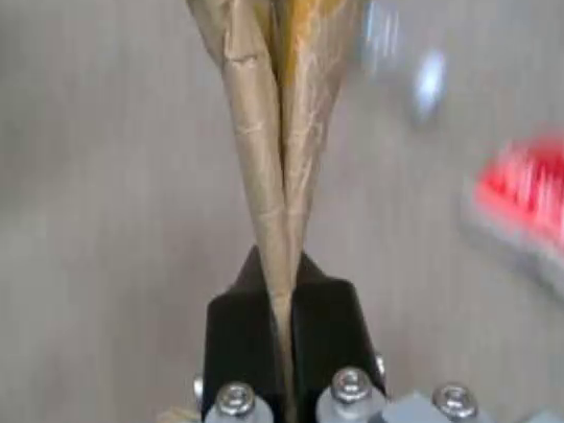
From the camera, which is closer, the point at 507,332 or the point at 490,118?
the point at 507,332

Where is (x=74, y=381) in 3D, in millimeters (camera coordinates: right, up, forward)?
(-118, -72, 285)

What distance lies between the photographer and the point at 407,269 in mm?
360

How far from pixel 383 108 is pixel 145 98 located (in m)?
0.205

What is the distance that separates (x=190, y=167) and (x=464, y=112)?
245mm

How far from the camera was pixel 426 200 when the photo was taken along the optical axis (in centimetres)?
39.8

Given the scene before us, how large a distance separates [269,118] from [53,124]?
333mm

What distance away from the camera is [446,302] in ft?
1.147

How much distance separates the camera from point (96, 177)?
0.371 m

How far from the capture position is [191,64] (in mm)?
457

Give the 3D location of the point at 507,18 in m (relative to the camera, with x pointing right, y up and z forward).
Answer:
(0.240, 0.156, 0.562)

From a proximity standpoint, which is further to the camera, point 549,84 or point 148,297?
point 549,84

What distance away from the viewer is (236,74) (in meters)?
0.115

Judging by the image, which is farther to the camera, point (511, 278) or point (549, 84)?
point (549, 84)

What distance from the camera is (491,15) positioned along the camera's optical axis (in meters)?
0.561

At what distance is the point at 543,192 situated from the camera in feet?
1.278

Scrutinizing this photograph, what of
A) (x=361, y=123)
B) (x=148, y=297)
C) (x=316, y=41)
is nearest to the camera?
(x=316, y=41)

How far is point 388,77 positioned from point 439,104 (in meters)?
0.049

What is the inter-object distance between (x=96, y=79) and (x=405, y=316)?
0.290 m

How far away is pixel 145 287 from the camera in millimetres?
325

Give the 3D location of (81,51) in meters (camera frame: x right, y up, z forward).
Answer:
(-0.180, 0.108, 0.448)

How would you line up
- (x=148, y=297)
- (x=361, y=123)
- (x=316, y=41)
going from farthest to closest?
1. (x=361, y=123)
2. (x=148, y=297)
3. (x=316, y=41)

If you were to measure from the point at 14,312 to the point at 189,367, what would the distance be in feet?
0.364
